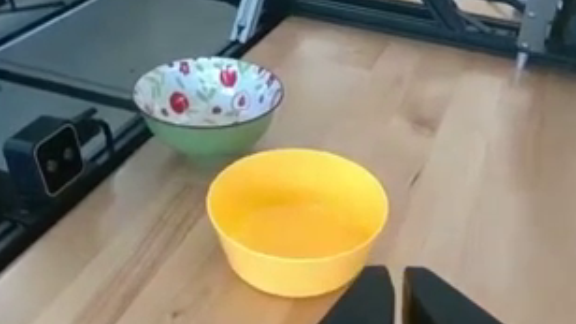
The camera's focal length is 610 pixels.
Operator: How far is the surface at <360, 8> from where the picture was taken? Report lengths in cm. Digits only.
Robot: 61.9
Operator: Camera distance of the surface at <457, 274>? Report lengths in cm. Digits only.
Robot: 35.9
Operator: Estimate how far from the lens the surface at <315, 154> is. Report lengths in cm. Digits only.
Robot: 39.0
